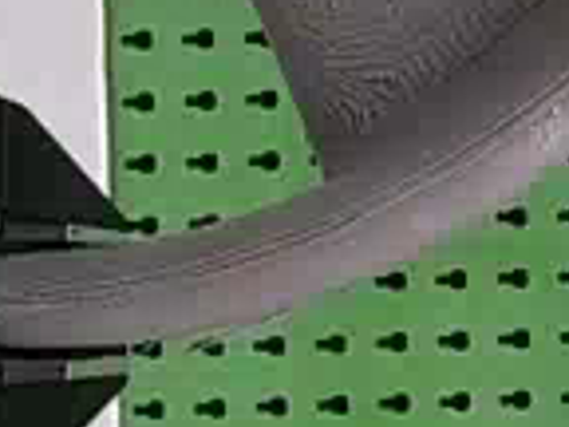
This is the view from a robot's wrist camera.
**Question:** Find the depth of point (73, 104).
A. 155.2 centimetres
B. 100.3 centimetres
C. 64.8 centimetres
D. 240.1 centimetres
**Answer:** C.

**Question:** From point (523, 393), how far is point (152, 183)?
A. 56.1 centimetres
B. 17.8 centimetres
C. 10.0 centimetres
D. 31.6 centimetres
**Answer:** D.

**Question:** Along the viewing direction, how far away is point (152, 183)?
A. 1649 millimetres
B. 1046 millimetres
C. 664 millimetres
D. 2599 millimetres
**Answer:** C.

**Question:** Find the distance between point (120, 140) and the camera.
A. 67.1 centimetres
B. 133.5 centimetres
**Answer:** A.

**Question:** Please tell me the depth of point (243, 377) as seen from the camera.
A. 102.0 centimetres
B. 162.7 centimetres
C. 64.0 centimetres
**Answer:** C.

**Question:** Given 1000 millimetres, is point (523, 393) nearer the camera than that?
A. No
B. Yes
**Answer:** B.

